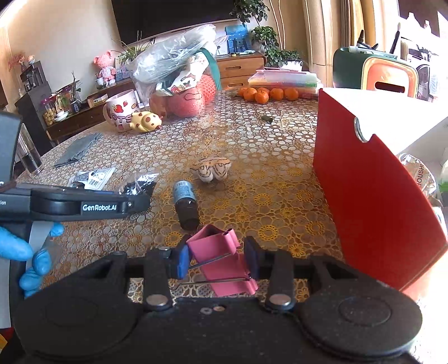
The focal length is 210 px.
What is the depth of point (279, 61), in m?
1.36
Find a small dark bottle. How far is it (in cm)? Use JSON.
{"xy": [185, 203], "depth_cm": 22.2}
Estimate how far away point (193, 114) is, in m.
0.46
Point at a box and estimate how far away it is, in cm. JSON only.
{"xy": [392, 237], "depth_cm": 9.0}
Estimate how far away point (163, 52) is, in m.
0.39
